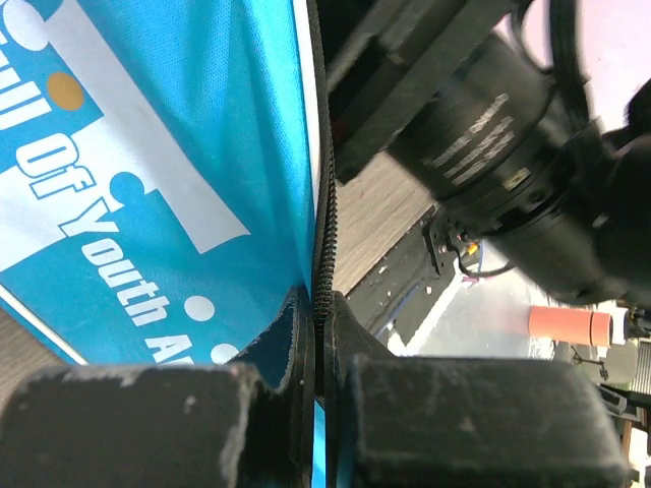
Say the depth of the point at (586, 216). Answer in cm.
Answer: 13.6 centimeters
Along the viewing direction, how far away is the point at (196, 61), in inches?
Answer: 4.5 inches
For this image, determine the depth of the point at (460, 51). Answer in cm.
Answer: 10.9 centimeters
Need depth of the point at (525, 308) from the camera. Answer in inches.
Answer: 30.5 inches
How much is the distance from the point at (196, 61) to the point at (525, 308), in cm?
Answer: 80.6 centimeters
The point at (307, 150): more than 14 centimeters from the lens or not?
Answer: Nope
